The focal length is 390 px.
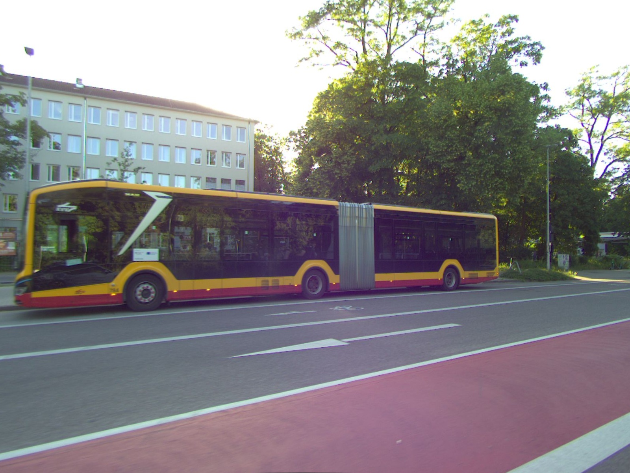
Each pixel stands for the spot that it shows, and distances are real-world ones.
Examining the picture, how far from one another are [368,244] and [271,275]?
4.06m

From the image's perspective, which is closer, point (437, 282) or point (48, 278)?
point (48, 278)

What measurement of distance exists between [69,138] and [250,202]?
1532 inches

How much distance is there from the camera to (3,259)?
98.9ft

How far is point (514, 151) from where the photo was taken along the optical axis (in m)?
21.2

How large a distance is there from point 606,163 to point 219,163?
43.4m

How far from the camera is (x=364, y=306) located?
10.1 meters

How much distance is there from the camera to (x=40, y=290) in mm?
8608

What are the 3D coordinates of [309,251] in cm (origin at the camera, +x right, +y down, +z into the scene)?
(-17, 49, 1275)

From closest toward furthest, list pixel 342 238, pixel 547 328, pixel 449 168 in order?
pixel 547 328, pixel 342 238, pixel 449 168

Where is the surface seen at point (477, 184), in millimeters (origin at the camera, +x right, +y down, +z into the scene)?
(9162, -2802, 22095)

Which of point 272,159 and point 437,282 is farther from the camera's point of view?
point 272,159

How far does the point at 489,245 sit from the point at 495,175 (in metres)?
5.33

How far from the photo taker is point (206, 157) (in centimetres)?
4679

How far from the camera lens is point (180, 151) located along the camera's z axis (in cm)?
4615

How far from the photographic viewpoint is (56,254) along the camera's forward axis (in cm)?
892

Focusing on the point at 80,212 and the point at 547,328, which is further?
the point at 80,212

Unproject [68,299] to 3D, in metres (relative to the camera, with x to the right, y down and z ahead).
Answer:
(-5.75, 1.41, 8.90)

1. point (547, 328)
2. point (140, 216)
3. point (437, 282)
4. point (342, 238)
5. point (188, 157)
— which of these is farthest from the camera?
point (188, 157)

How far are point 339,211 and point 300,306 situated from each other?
439 cm

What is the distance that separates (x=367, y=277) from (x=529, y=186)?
25.5 m

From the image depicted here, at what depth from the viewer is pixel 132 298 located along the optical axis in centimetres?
966

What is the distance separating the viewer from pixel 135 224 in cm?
1199
